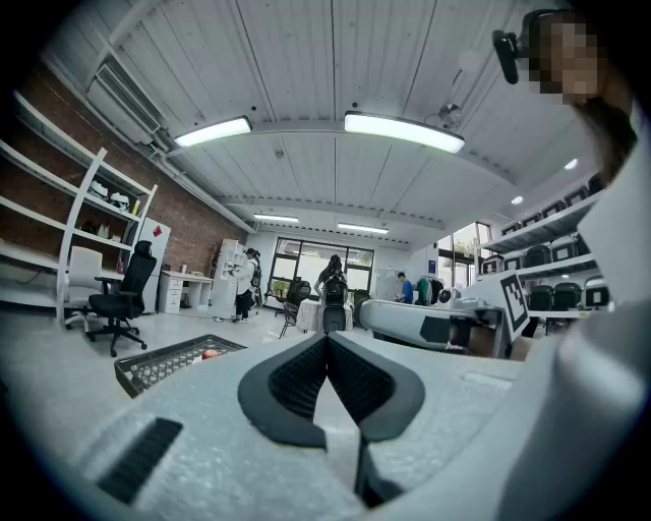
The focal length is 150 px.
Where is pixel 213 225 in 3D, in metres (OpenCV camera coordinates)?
(-3.063, -0.862, 3.566)

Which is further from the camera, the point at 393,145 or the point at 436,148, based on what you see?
the point at 393,145

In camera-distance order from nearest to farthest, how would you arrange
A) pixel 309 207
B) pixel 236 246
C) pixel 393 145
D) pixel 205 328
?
pixel 393 145, pixel 205 328, pixel 309 207, pixel 236 246

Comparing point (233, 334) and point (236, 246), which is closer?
point (233, 334)

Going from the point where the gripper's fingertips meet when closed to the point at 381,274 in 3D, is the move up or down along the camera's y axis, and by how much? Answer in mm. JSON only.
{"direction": "down", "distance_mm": 477}

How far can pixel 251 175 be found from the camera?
8.687 ft

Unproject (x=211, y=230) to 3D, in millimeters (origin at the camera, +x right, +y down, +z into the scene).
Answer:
(-3085, -717, 3522)

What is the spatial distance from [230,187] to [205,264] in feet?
6.841

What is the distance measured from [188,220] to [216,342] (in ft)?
11.399

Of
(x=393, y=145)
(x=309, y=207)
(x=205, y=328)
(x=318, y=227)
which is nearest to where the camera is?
(x=393, y=145)

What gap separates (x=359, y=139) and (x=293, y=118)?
846mm

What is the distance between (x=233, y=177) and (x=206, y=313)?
296.3 cm

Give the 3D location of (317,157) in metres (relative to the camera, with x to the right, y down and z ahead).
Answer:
(-0.130, -1.495, 2.059)

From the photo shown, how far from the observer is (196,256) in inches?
123.91

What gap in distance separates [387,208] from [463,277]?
505.5 cm

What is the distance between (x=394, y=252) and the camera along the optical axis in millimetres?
5210

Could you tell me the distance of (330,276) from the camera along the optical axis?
7.030 ft

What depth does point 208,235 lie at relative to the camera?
135.23 inches

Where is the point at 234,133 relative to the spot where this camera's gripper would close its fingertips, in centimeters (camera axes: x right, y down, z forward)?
(-103.2, -143.0, 117.5)

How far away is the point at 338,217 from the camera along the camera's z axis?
3.998m

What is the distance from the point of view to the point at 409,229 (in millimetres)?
3918

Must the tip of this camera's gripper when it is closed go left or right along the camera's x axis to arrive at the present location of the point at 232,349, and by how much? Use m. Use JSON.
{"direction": "left", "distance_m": 0.540}

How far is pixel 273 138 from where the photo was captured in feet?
5.788

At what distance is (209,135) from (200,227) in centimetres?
265.8

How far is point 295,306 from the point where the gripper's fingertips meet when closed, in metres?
2.930

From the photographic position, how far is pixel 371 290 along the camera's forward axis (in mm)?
5014

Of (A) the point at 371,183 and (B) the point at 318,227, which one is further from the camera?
(B) the point at 318,227
